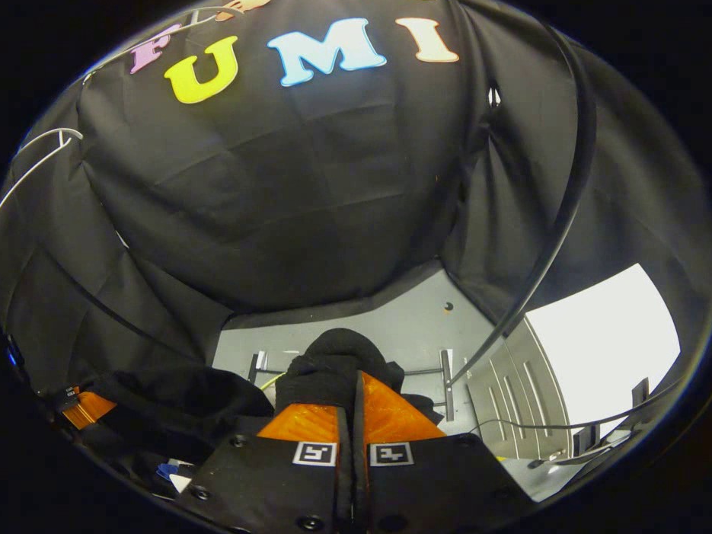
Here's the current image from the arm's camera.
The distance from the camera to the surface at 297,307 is 110.9 centimeters.
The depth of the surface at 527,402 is 31.2 centimeters.
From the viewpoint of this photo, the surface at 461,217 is 98.9 centimeters away.
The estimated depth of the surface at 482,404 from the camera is 53.5 centimeters.
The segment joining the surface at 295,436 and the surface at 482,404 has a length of 71.8 centimeters.
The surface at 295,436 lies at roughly 7.0 centimeters from the camera.
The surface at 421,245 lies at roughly 106.0 centimeters from the camera.
